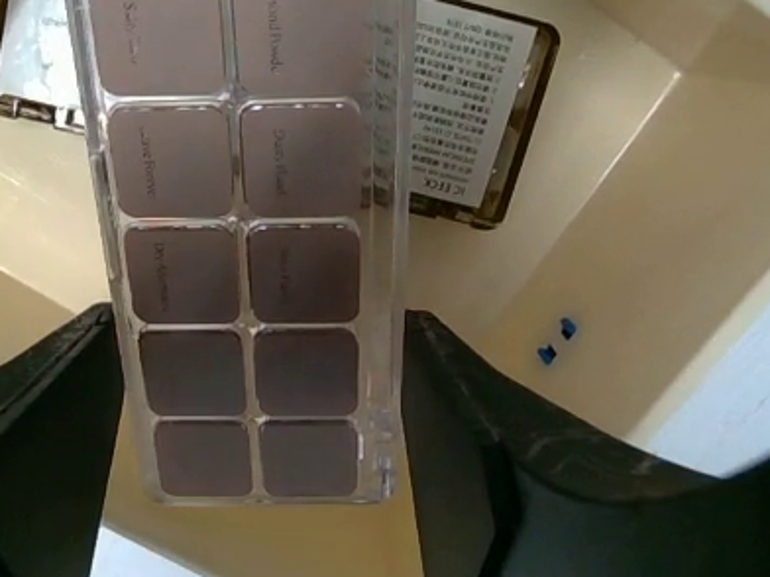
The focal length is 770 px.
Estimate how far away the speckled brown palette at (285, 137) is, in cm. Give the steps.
Physical size ≈ 5.0 cm
Edge pixels: (87, 141), (405, 136)
Size in pixels = √((405 - 87)² + (141 - 136)²) = 318 px
Distance from the camera = focal length × physical size / size in pixels = 770 × 5.0 / 318 = 12.1 cm
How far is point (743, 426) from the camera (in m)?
0.226
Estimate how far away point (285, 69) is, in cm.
11.5
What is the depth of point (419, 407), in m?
0.124
